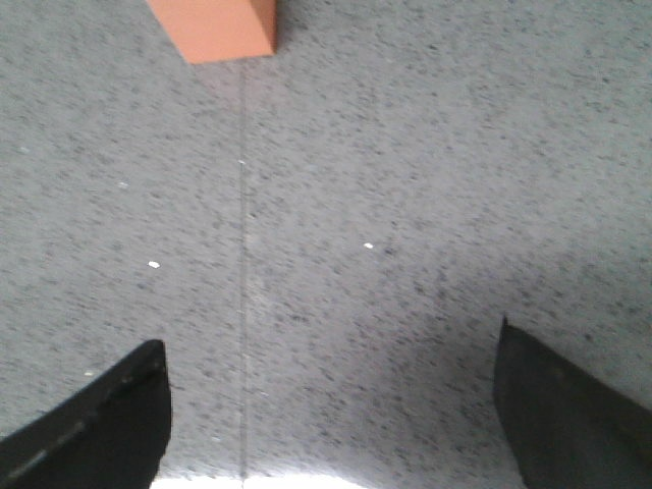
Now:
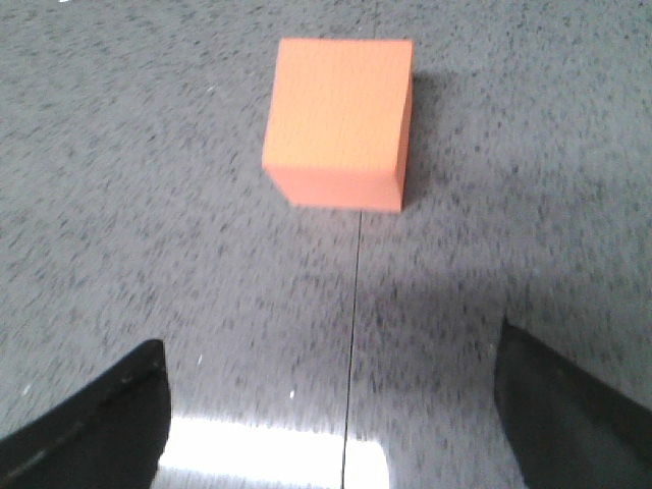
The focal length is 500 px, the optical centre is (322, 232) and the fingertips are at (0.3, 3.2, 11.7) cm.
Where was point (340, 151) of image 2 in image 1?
out of view
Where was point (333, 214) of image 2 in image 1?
[220, 64]
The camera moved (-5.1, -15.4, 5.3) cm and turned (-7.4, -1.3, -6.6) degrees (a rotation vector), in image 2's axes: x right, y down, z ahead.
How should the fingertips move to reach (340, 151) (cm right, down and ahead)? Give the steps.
In image 1: out of view, so can't triangulate
Depth by eye: about 21.5 cm
Right of the camera = (x - centre x) * depth / focal length = (340 - 322) * 21.5 / 500 = 0.8 cm
Down from the camera = (y - centre y) * depth / focal length = (151 - 232) * 21.5 / 500 = -3.5 cm
From the fingertips = (right, down, depth) - fingertips = (0.8, -3.5, 21.5) - (0.3, 3.2, 11.7) = (0.5, -6.7, 9.8) cm
Between the fingers? no
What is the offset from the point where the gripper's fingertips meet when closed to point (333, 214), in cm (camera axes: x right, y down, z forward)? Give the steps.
In image 1: (220, 64)
Lens distortion: small
Without the rotation = (220, 64) rotated by (7.4, 1.3, 6.6) degrees = (251, -21)
Disparity in y = -21 - 214 = -235 px
Pixels from centre = -21 - 232 = -253 px
Depth = (focal length * move down - pixels from centre * move ahead) / disparity = (500 * (-15.4) - (-253) * 5.3) / (-235) = (-7700 - (-1340.9)) / (-235) = -6359.1 / (-235) = 27.1 cm
Right of the camera = (x - centre x) * depth / focal length = (333 - 322) * 27.1 / 500 = 0.6 cm
Down from the camera = (y - centre y) * depth / focal length = (214 - 232) * 27.1 / 500 = -1.0 cm
From the fingertips = (right, down, depth) - fingertips = (0.6, -1.0, 27.1) - (0.3, 3.2, 11.7) = (0.3, -4.2, 15.4) cm
Between the fingers? no
